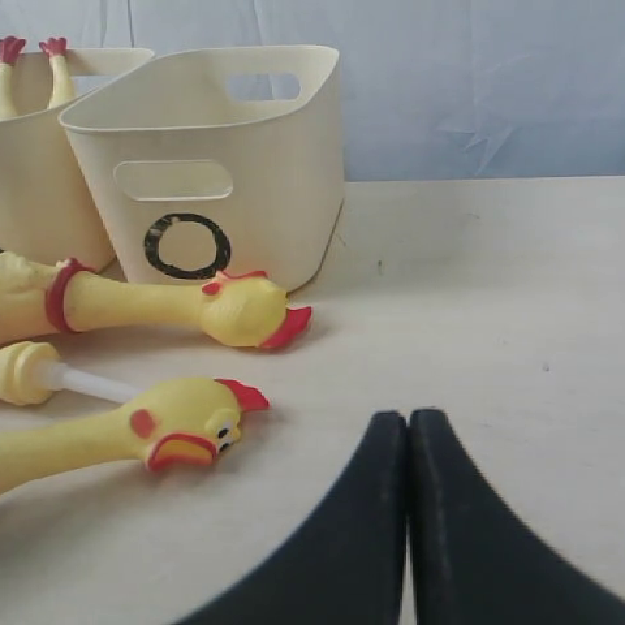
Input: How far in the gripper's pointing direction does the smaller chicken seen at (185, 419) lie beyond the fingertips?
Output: The remaining forward travel before the fingers are even with the smaller chicken seen at (185, 419) is 19.5 cm.
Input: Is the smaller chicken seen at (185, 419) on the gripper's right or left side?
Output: To line up with the smaller chicken seen at (185, 419), the gripper must shift left.
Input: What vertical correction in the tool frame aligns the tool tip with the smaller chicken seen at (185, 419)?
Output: In the gripper's frame, the vertical correction needed to align with the smaller chicken seen at (185, 419) is 11.3 cm down.
